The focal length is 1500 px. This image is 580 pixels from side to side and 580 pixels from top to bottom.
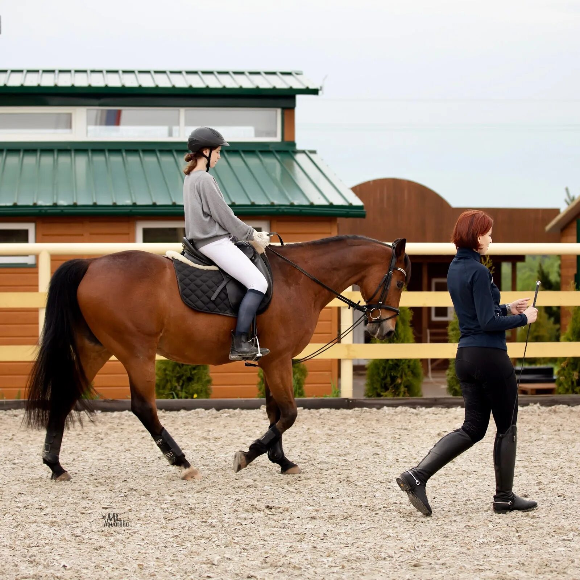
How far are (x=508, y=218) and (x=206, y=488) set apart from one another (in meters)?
27.9

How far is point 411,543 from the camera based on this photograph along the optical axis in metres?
7.75

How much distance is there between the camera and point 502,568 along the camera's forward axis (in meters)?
7.02

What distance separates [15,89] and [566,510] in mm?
18525

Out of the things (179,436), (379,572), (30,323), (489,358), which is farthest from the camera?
(30,323)

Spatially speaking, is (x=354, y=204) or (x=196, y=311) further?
(x=354, y=204)

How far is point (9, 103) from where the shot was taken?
26.2 meters

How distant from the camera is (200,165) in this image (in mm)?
10766

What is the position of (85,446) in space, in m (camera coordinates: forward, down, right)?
(12.95, 1.35, -1.76)

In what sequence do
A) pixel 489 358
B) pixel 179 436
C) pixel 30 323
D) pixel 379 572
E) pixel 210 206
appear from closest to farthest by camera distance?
pixel 379 572 → pixel 489 358 → pixel 210 206 → pixel 179 436 → pixel 30 323

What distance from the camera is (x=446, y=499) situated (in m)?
9.55

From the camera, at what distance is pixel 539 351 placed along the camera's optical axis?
53.9 feet

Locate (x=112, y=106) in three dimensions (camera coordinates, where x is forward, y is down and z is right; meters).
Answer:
(26.53, -3.25, -3.14)

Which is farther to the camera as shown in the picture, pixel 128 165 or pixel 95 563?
pixel 128 165

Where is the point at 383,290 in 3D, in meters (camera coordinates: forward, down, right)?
(11.44, 0.00, 0.71)

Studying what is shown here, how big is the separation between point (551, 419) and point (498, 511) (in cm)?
640

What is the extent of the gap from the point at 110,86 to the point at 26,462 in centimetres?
1500

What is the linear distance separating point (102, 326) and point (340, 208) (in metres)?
12.7

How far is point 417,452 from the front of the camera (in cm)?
1243

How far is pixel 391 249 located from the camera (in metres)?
11.5

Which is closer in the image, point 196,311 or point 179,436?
point 196,311

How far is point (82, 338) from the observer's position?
35.7 ft

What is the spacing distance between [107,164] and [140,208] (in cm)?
308
